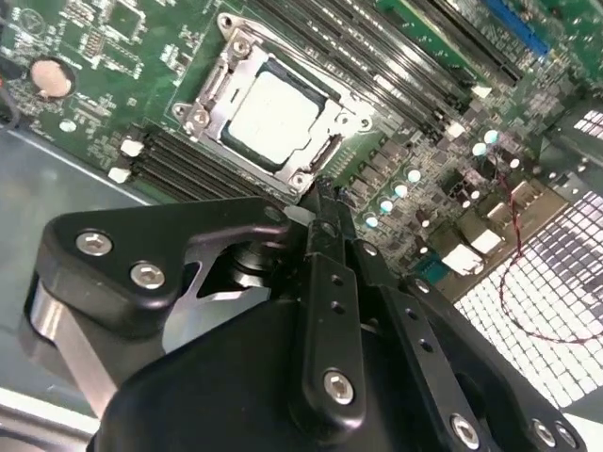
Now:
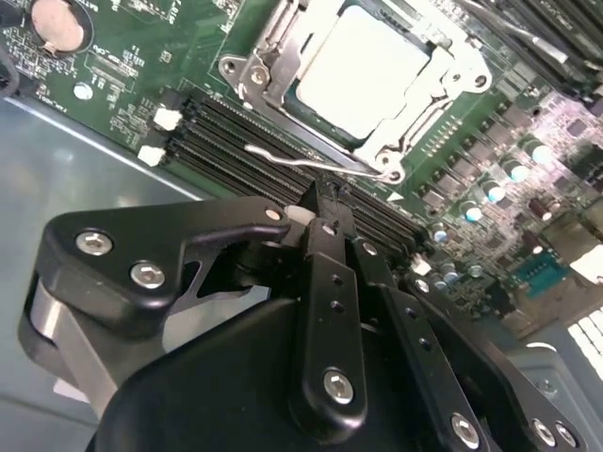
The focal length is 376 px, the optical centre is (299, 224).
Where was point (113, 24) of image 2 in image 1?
[92, 79]
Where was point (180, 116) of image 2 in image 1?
[142, 146]
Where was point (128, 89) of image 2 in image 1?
[103, 125]
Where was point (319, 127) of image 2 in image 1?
[248, 155]
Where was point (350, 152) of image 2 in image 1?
[273, 173]
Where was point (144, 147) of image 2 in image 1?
[113, 168]
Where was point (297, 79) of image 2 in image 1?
[229, 120]
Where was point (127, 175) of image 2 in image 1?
[100, 190]
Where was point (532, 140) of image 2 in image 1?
[409, 166]
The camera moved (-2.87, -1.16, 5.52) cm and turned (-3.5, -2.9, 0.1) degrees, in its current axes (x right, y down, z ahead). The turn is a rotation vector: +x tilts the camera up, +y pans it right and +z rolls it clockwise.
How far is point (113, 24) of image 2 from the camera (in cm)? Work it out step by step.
Same point in image 1: (92, 79)
Lens distortion: small
Corrected for the turn = (92, 79) rotated by (3.5, 2.9, -0.1) degrees = (111, 57)
Shift in y = 57 - 24 = 33 px
Pixels from centre = 57 - 224 = -167 px
Depth = (focal length * move down - pixels from centre * move ahead) / shift = (376 * (-1.16) - (-167) * 5.52) / 33 = (-436.16 - (-921.84)) / 33 = 485.68 / 33 = 14.7 cm
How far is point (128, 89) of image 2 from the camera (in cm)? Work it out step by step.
Same point in image 1: (103, 125)
Lens distortion: small
Corrected for the turn = (103, 125) rotated by (3.5, 2.9, -0.1) degrees = (123, 103)
Shift in y = 103 - 89 = 14 px
Pixels from centre = 103 - 224 = -121 px
Depth = (focal length * move down - pixels from centre * move ahead) / shift = (376 * (-1.16) - (-121) * 5.52) / 14 = (-436.16 - (-667.92)) / 14 = 231.76 / 14 = 16.6 cm
